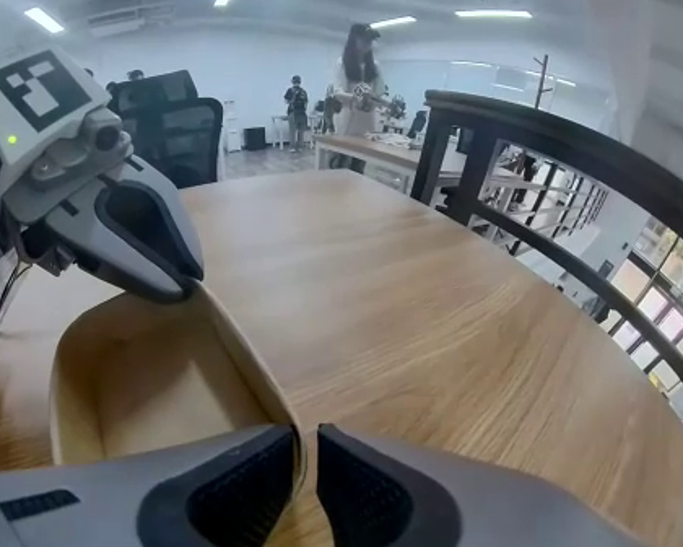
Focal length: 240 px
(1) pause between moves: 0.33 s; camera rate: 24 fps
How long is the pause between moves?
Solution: 0.33 s
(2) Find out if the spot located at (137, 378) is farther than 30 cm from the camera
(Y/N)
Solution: N
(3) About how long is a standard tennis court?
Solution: About 23.8 metres (78 feet)
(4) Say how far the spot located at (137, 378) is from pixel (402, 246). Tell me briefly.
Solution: About 37.0 cm apart.
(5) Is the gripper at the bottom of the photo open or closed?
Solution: Nearly closed, with a small gap.
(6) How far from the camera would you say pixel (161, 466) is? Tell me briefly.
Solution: Somewhere near 4.6 cm.
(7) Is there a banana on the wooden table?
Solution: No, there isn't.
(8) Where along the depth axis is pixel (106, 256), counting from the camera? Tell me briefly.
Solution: About 10.7 cm.
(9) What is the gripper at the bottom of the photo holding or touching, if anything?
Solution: It is at the edge of a tan, open-topped box, with the box's wall between or right beside its fingers.
